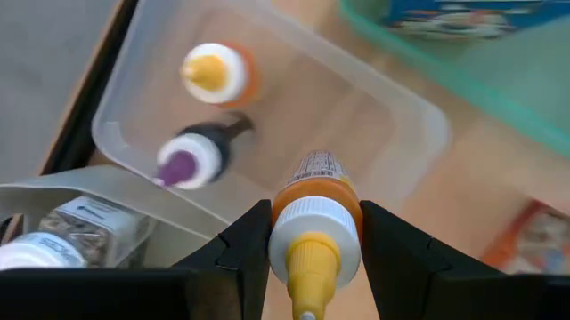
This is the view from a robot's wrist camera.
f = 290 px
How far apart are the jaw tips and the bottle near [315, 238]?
roughly 0.030 m

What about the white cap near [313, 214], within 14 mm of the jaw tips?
no

